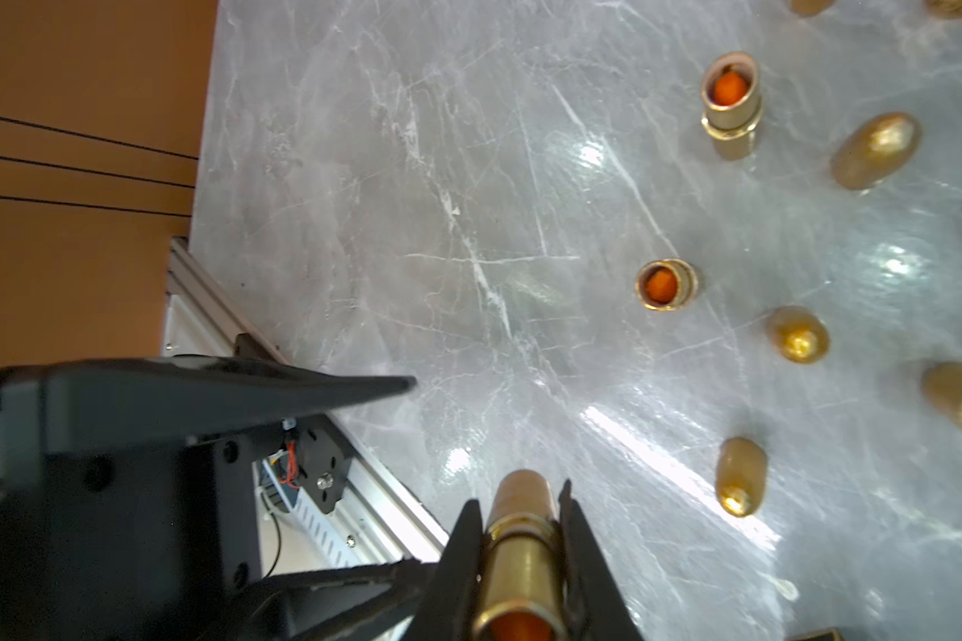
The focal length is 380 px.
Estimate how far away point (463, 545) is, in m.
0.08
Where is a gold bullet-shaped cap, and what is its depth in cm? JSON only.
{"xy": [884, 142], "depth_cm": 11.7}
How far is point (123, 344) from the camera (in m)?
0.50
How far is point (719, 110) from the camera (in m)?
0.12
